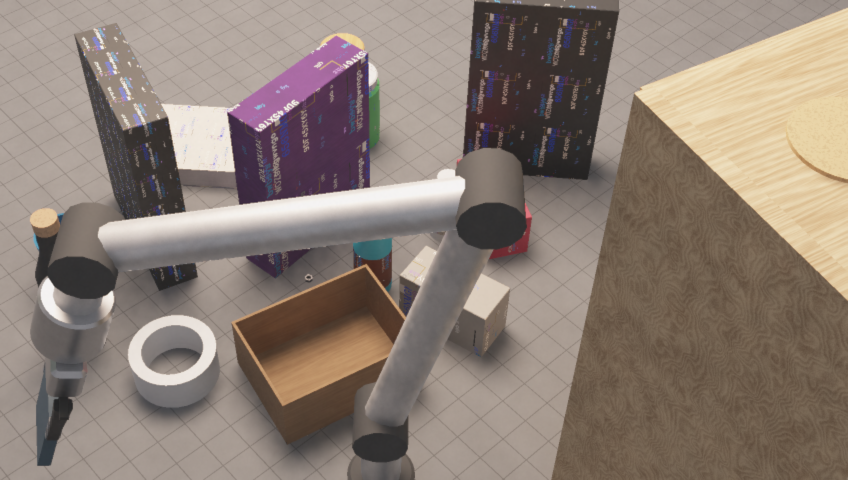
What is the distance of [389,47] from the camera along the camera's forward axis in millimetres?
1890

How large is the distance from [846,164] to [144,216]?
0.881 metres

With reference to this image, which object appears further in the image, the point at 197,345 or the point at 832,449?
the point at 197,345

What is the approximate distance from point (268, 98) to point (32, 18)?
2.384 ft

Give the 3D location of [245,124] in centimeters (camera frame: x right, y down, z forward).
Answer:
(-21.2, -13.7, 136.4)

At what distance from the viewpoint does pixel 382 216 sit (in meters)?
0.974

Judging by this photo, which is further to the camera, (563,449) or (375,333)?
(375,333)

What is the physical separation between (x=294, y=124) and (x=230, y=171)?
0.876ft

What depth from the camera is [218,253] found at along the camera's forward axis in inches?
39.41

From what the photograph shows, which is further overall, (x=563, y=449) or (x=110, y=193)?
(x=110, y=193)

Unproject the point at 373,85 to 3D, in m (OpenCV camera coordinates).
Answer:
(-0.072, -0.221, 1.642)

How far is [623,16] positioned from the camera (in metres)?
1.964

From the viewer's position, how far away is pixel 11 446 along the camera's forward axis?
1369 millimetres

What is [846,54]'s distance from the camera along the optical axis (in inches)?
36.67

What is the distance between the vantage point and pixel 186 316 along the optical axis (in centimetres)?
144.6

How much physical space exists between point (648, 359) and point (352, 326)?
55.9 cm

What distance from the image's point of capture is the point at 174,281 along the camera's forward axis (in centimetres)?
153.4
